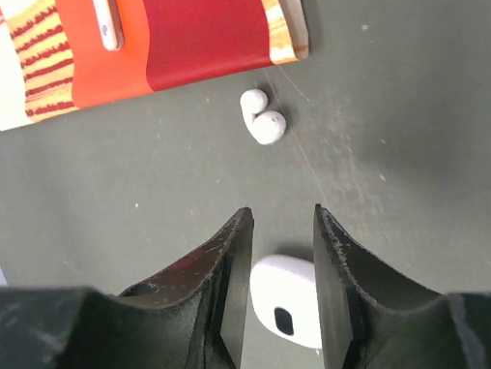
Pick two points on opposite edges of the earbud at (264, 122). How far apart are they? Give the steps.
True span ≈ 2.8 cm
Endpoints: (242, 95), (278, 138)
Span in pixels = sqrt((278 - 242)^2 + (138 - 95)^2) = 56 px
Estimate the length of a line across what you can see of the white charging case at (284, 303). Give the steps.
True span ≈ 4.4 cm
Endpoints: (280, 255), (288, 339)
Span in pixels = sqrt((288 - 280)^2 + (339 - 255)^2) = 84 px
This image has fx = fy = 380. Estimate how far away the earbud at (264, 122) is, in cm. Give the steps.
Distance = focal length * true span / span in pixels = 380 * 2.8 / 56 = 19.0 cm
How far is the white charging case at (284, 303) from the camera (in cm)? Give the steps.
Distance = focal length * true span / span in pixels = 380 * 4.4 / 84 = 19.9 cm
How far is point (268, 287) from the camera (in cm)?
19.8
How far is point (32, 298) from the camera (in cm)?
3.3
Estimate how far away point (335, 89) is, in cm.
16.9
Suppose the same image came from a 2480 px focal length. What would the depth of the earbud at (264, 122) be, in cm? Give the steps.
Distance = focal length * true span / span in pixels = 2480 * 2.8 / 56 = 124.0 cm
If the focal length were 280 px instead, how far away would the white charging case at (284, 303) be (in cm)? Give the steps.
Distance = focal length * true span / span in pixels = 280 * 4.4 / 84 = 14.7 cm
